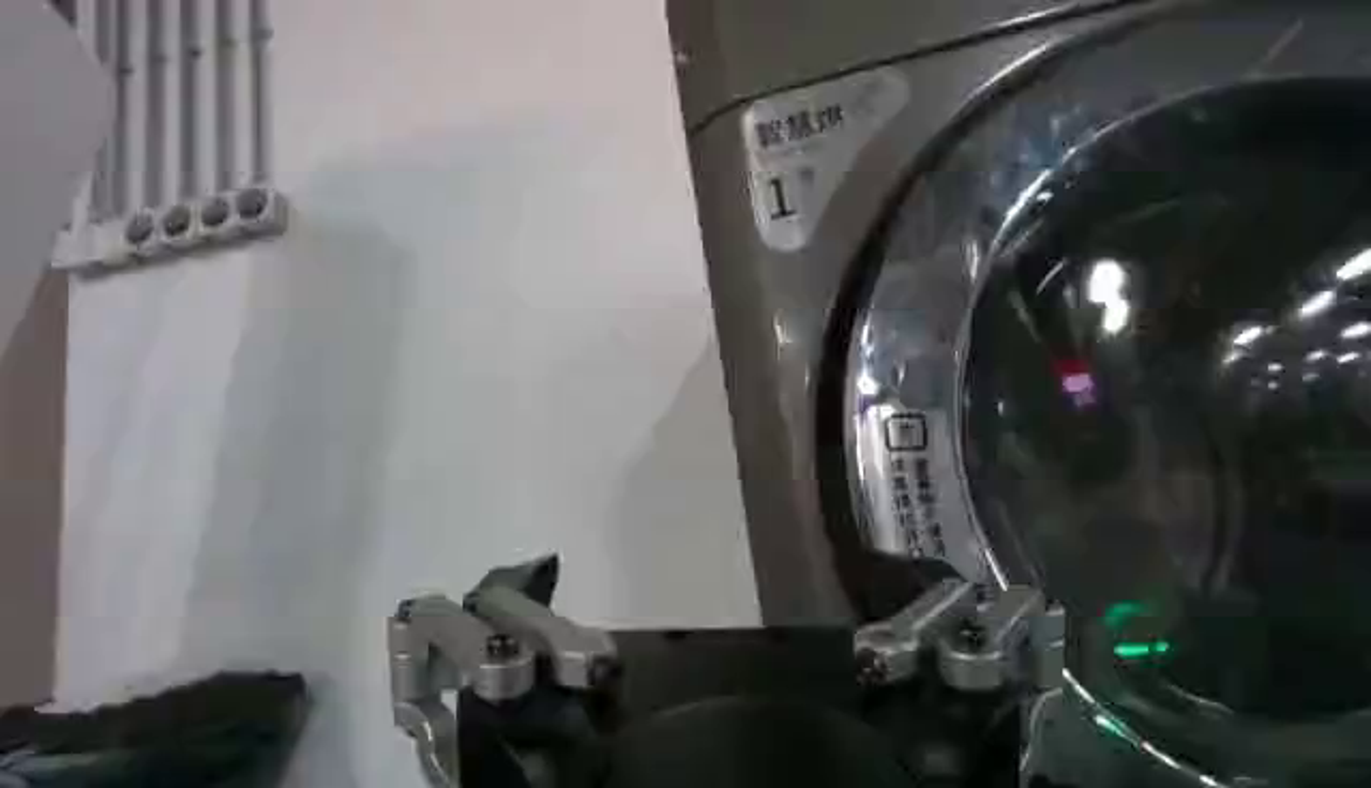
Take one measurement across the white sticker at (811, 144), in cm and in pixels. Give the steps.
True size ≈ 8.8 cm
Opposite edges: (755, 105), (848, 170)
Apparent size = sqrt((848 - 755)^2 + (170 - 105)^2) = 113 px
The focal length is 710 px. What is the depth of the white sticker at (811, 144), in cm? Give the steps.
Distance = focal length * true size / apparent size = 710 * 8.8 / 113 = 55.3 cm
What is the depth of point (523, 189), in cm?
142.6
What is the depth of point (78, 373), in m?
1.548
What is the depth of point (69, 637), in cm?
142.5
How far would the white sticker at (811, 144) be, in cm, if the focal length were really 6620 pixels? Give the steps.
Distance = focal length * true size / apparent size = 6620 * 8.8 / 113 = 515.5 cm
